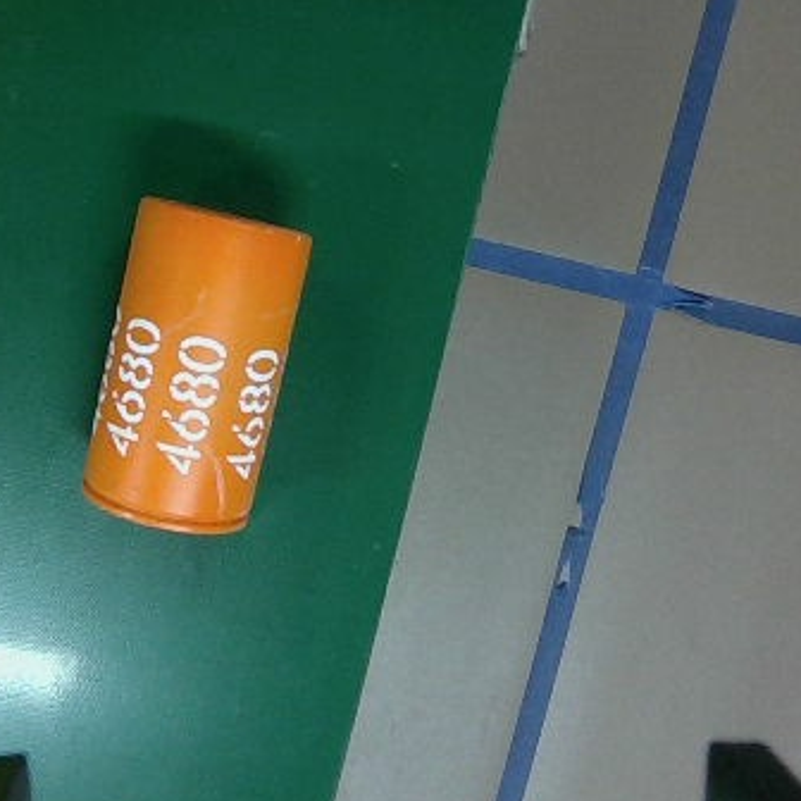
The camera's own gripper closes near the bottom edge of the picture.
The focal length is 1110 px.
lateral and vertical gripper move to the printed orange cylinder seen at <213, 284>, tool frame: 28 mm to the left, 67 mm up
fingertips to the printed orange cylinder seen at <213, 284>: 138 mm
